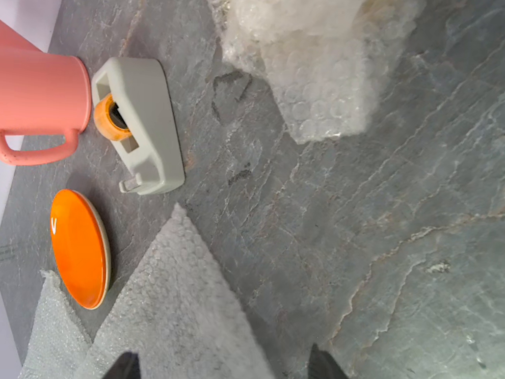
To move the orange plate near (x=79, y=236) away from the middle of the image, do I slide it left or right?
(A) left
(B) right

(A) left

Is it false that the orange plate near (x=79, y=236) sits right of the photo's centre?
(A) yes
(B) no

(A) yes

